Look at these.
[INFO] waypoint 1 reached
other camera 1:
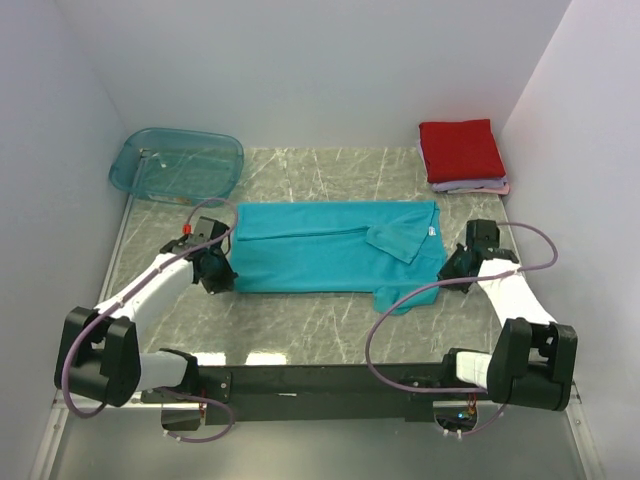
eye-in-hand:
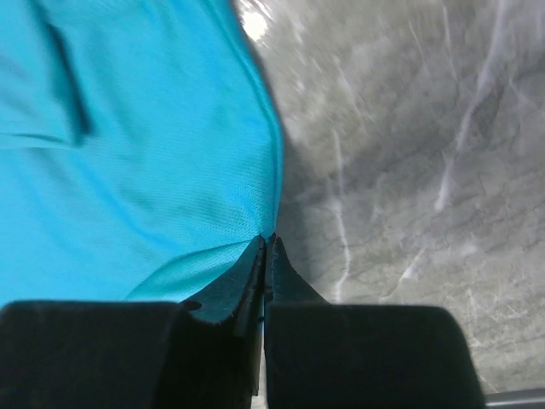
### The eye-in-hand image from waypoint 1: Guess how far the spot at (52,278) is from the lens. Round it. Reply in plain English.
The camera depth at the spot at (52,278) is 0.24 m.

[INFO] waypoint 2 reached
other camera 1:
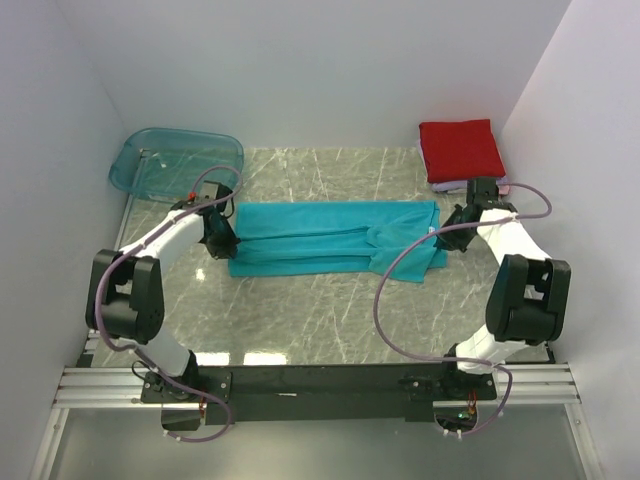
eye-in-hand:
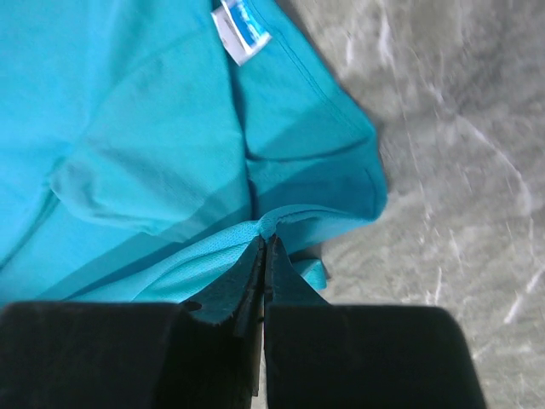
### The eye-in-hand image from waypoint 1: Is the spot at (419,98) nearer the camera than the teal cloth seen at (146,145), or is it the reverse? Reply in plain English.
Depth-wise, of the spot at (419,98) and the teal cloth seen at (146,145), the nearer is the spot at (419,98).

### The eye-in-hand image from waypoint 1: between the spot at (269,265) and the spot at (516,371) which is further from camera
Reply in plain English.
Of the spot at (269,265) and the spot at (516,371), the camera is farther from the spot at (516,371).

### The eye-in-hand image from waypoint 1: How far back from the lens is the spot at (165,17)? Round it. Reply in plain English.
The spot at (165,17) appears at a camera distance of 0.13 m.

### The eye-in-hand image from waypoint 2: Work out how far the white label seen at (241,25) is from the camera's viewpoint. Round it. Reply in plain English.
The white label seen at (241,25) sits 0.16 m from the camera.

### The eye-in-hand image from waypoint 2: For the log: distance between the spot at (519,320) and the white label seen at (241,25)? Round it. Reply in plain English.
Taking depth into account, the spot at (519,320) and the white label seen at (241,25) are 0.23 m apart.

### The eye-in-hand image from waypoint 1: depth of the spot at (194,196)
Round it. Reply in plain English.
The depth of the spot at (194,196) is 0.17 m.

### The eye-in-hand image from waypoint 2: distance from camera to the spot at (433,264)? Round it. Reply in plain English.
The distance between the lens and the spot at (433,264) is 0.20 m.

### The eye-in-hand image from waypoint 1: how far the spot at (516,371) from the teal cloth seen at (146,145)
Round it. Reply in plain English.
The spot at (516,371) and the teal cloth seen at (146,145) are 0.24 m apart.

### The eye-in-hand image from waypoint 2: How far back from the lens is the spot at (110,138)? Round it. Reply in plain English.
The depth of the spot at (110,138) is 0.22 m.

